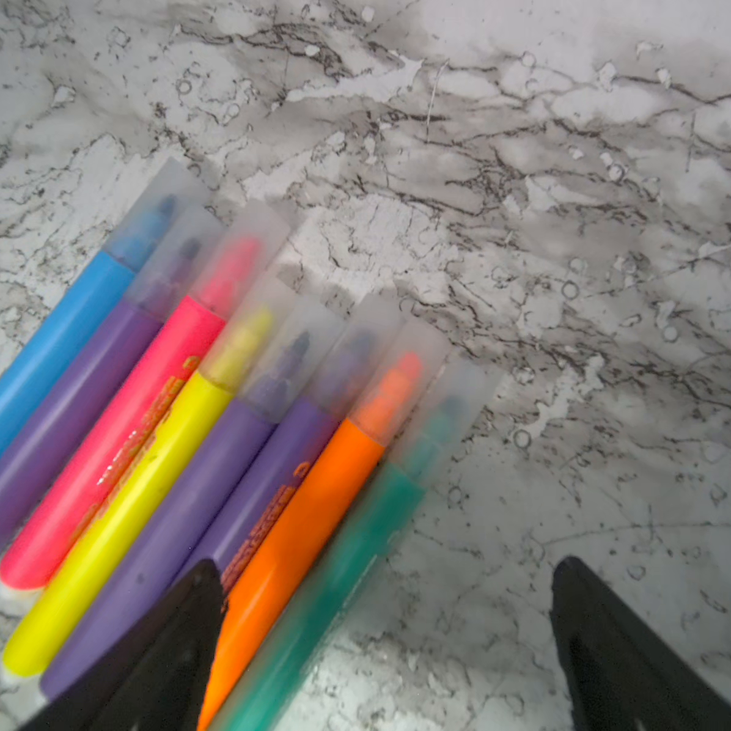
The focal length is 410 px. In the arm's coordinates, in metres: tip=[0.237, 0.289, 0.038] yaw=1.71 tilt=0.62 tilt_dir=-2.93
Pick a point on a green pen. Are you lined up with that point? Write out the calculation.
Green pen: at (328, 601)
Going straight down, the gripper lands at: (399, 547)
Offset right in the image ~ -0.020 m
Offset up in the image ~ -0.012 m
Image right, in the arm's axes = (cos(yaw), sin(yaw)) = (cos(1.71), sin(1.71)) = (-0.139, 0.990)
Image up, in the arm's axes = (-sin(yaw), cos(yaw)) = (-0.990, -0.139)
Move = offset right * image right + offset up * image up = -0.020 * (-0.139, 0.990) + (-0.012) * (-0.990, -0.139) = (0.015, -0.018) m
Target = tip + move = (0.237, 0.289) + (0.015, -0.018) = (0.252, 0.271) m
Length of the move = sqrt(0.015**2 + (-0.018)**2) = 0.023 m
Lined up (within 0.02 m)? 0.023 >= 0.02, so no
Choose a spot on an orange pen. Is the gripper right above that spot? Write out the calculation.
Orange pen: at (288, 536)
Going straight down, the gripper lands at: (399, 547)
Offset right in the image ~ -0.032 m
Offset up in the image ~ 0.004 m
Image right, in the arm's axes = (cos(yaw), sin(yaw)) = (cos(1.71), sin(1.71)) = (-0.139, 0.990)
Image up, in the arm's axes = (-sin(yaw), cos(yaw)) = (-0.990, -0.139)
Move = offset right * image right + offset up * image up = -0.032 * (-0.139, 0.990) + 0.004 * (-0.990, -0.139) = (0.000, -0.032) m
Target = tip + move = (0.237, 0.289) + (0.000, -0.032) = (0.237, 0.257) m
Length of the move = sqrt(0.000**2 + (-0.032)**2) = 0.032 m
Lined up (within 0.02 m)? 0.032 >= 0.02, so no
